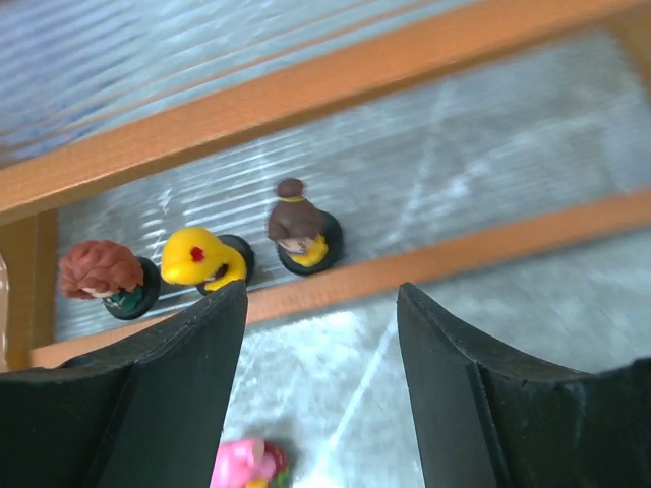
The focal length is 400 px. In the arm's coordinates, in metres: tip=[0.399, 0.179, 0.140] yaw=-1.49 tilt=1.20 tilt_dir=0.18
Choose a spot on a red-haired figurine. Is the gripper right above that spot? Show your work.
Red-haired figurine: at (102, 275)
Going straight down, the gripper lands at: (373, 326)
Error right in the image ≈ -0.152 m
Error up in the image ≈ 0.025 m
Image right, in the arm's axes = (cos(yaw), sin(yaw)) = (cos(-1.49), sin(-1.49)) = (0.081, -0.997)
Image up, in the arm's axes = (-sin(yaw), cos(yaw)) = (0.997, 0.081)
Move = error right × image right + error up × image up = -0.152 × (0.081, -0.997) + 0.025 × (0.997, 0.081) = (0.013, 0.154) m
New position = tip + move = (0.399, 0.179) + (0.013, 0.154) = (0.412, 0.333) m
Length of the move = √(0.013² + 0.154²) = 0.155 m
Lined up (within 0.02 m)? 0.155 ≥ 0.02, so no
